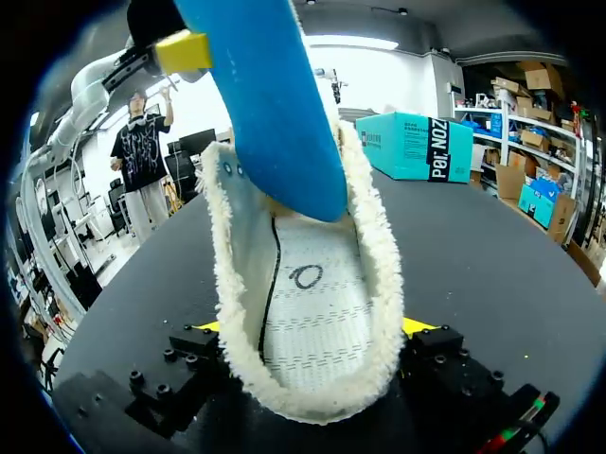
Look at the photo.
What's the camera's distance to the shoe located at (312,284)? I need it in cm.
12
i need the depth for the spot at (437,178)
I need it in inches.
15
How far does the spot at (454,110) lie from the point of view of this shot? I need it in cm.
225
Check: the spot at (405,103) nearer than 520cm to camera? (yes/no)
Yes.
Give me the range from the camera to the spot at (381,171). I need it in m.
0.45
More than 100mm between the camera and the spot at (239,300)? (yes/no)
No.
